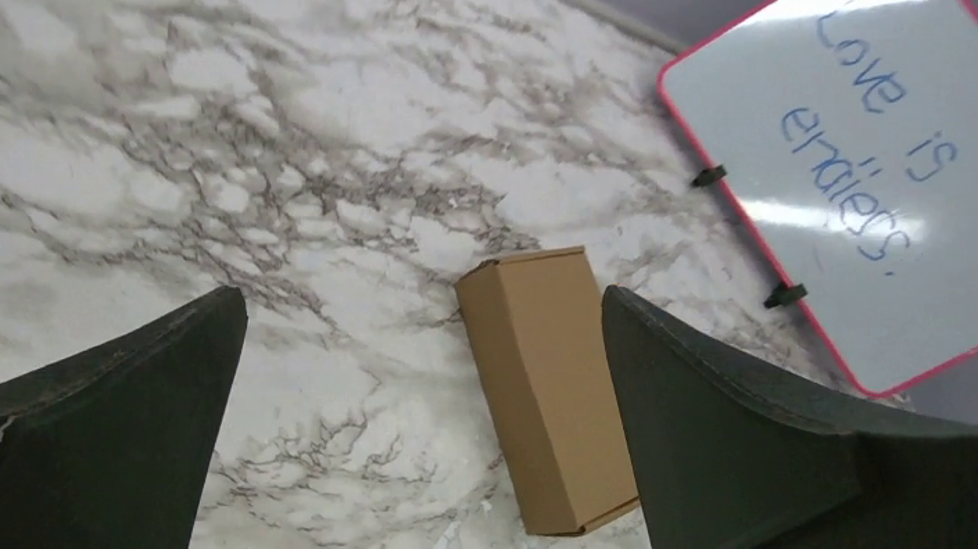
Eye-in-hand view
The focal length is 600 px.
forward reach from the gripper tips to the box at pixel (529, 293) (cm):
14.9
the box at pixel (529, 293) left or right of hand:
right
